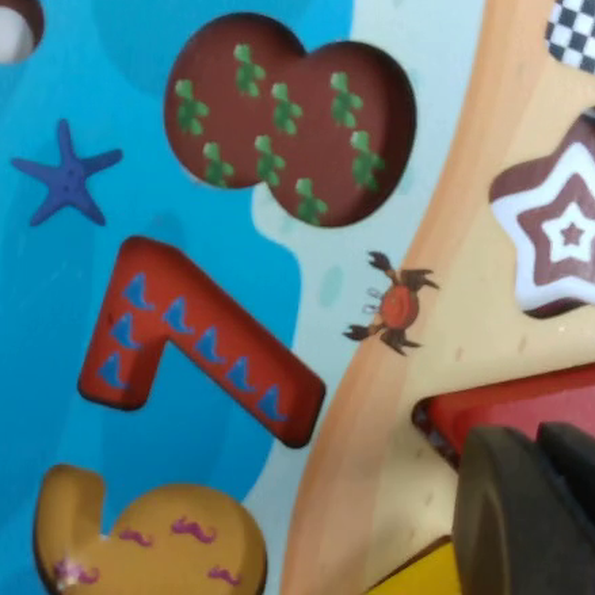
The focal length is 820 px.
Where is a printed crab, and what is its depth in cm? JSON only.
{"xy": [396, 311], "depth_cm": 12.5}
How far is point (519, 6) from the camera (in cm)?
12.4
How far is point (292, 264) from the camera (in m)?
0.12
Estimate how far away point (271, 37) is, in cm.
12.3
